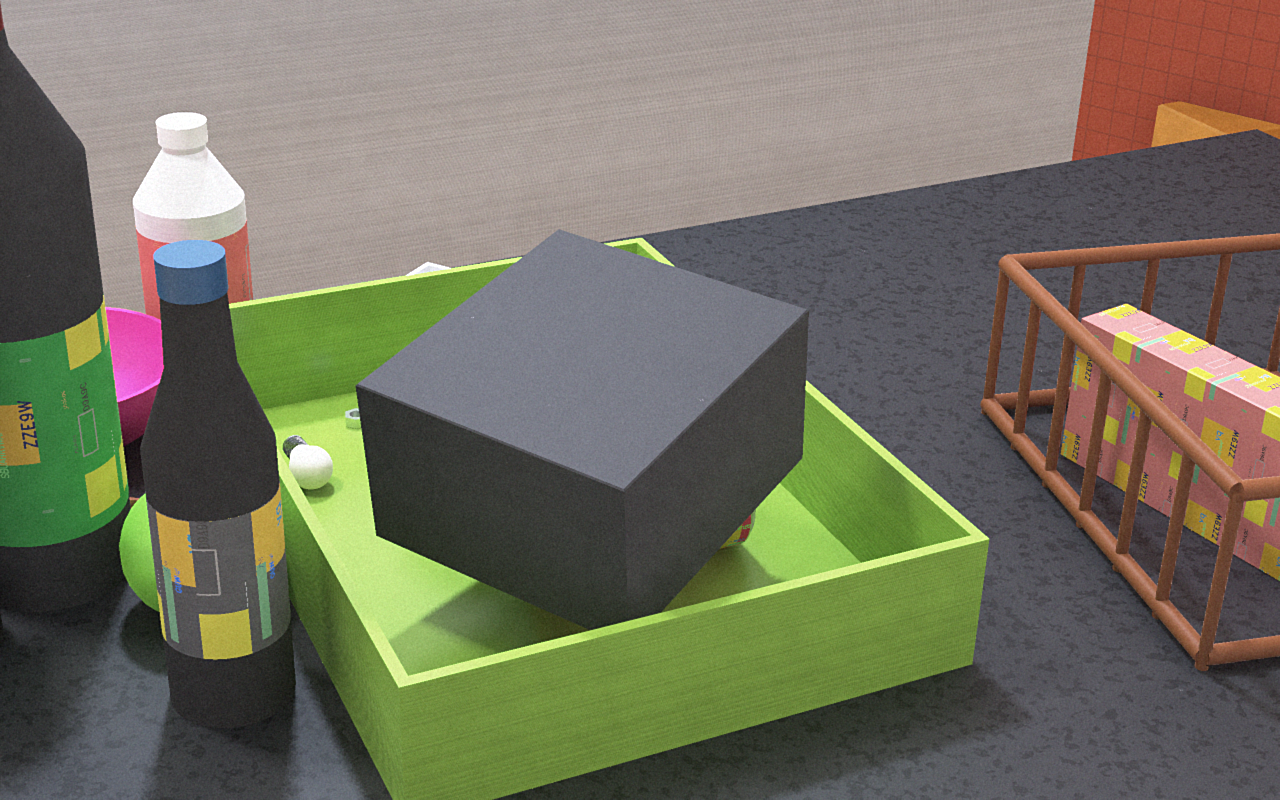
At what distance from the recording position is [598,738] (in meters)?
0.83

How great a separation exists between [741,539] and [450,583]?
15.9 centimetres

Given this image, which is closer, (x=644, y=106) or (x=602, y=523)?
(x=602, y=523)

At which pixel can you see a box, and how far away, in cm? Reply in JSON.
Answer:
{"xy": [586, 428], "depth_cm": 82.7}

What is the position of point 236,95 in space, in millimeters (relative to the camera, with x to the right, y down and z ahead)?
(-327, -247, 1466)

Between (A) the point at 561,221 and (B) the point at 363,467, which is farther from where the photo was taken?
(A) the point at 561,221

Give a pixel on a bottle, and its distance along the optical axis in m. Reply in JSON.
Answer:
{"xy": [214, 507], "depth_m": 0.799}

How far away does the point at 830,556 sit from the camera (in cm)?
99.4

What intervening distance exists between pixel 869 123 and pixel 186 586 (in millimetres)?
1098

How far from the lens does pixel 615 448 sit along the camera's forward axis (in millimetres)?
815

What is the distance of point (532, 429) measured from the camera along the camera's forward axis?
827mm

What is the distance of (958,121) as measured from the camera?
5.954ft

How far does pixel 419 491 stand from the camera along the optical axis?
87.4 cm

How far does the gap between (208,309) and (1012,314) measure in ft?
2.23

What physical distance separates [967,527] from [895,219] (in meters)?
0.58

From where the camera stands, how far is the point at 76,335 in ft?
2.90

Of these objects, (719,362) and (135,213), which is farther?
(135,213)

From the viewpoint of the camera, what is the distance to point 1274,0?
3056mm

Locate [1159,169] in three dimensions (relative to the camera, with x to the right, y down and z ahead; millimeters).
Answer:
(444, -197, 1546)
